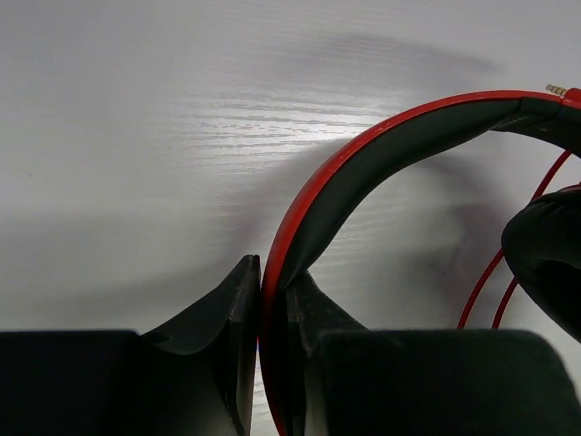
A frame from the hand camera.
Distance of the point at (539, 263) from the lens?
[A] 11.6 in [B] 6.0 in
[B] 6.0 in
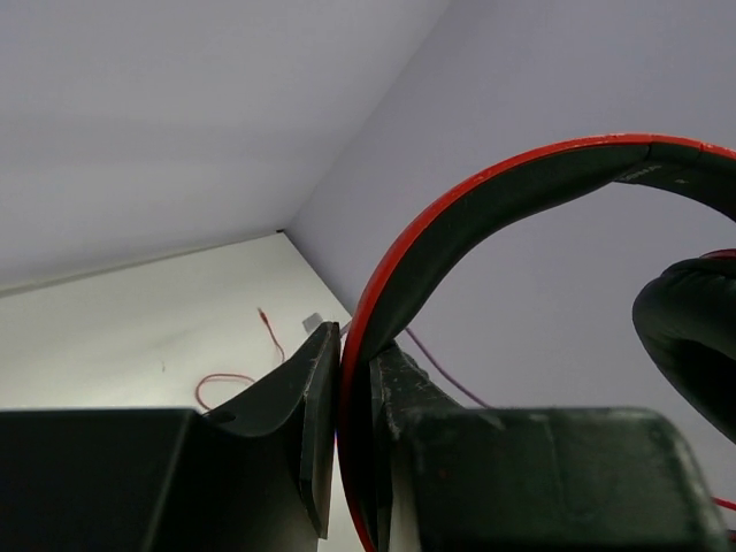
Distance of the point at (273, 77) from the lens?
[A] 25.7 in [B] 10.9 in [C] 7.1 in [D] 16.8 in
[A] 25.7 in
